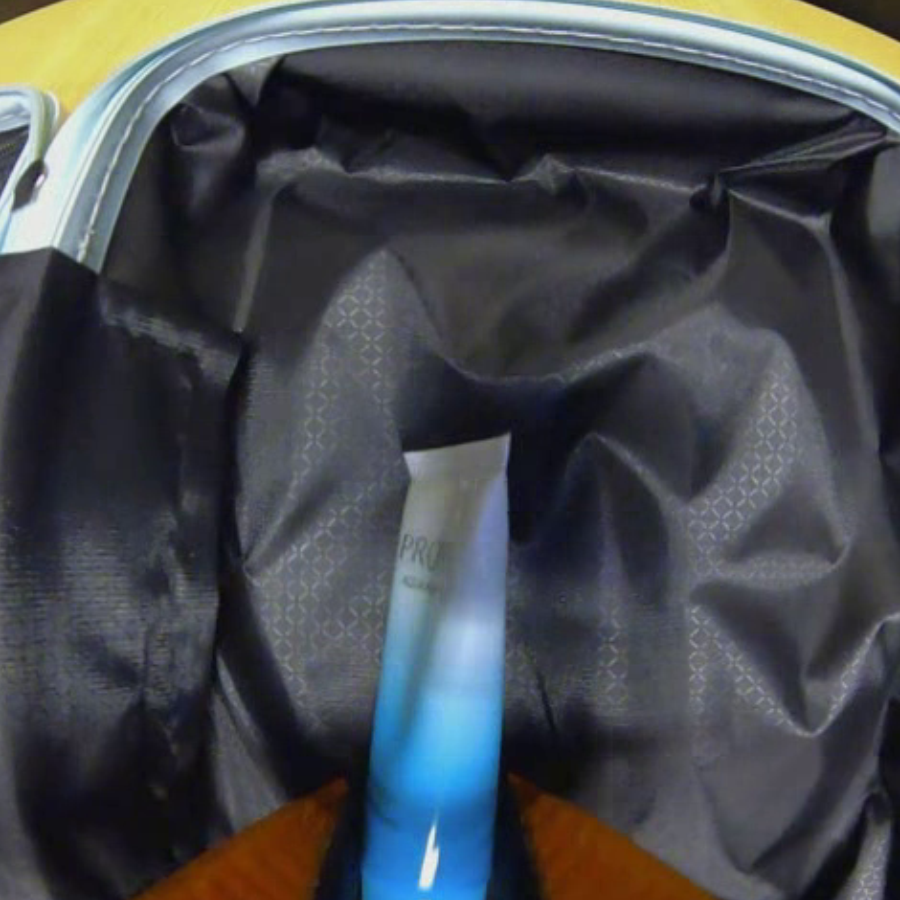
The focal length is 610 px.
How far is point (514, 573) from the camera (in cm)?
13.4
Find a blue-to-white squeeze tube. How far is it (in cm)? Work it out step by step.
Pixel: (439, 682)
Edges: (379, 685), (501, 695)
Span in pixels = sqrt((501 - 379)^2 + (695 - 685)^2) = 122 px
Physical span: about 2.4 cm
Depth = focal length * physical span / span in pixels = 610 * 2.4 / 122 = 12.0 cm
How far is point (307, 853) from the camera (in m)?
0.10
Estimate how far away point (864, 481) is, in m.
0.14
